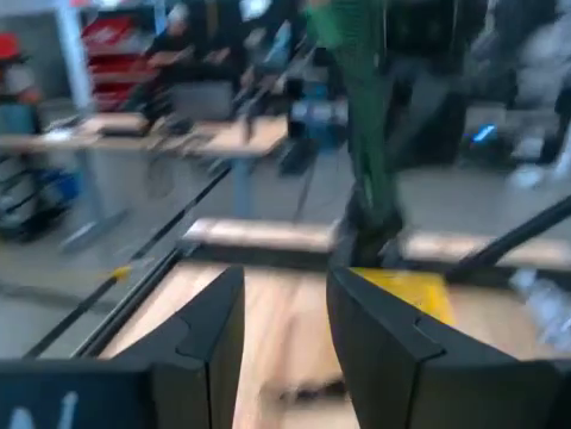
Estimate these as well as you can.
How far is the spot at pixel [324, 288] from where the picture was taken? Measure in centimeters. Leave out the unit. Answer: 66
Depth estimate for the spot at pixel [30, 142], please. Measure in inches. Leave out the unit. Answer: 88
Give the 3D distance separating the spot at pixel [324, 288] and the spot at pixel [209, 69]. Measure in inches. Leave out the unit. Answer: 87
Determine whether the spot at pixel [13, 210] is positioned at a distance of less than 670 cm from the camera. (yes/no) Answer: yes
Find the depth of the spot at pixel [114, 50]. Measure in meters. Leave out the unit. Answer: 4.46
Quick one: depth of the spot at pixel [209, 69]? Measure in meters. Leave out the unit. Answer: 2.50
